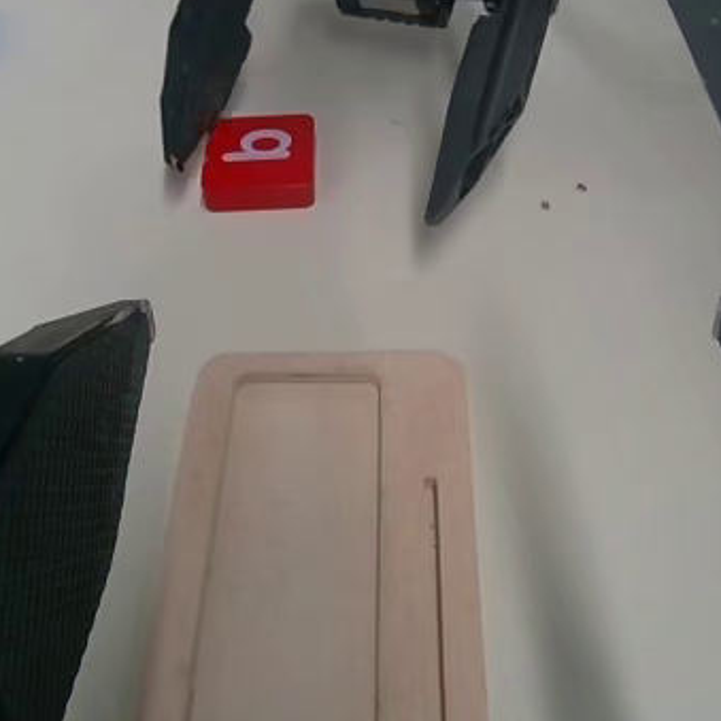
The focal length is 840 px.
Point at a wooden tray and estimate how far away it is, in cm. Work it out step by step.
Location: (317, 634)
Endpoints: (166, 555), (475, 555)
Size in pixels = 475 - 166 = 309 px
Actual size ≈ 6.5 cm
Depth = focal length * actual size / size in pixels = 840 * 6.5 / 309 = 17.7 cm
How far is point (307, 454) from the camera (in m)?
0.19
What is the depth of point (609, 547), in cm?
17.7
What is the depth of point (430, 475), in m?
0.19
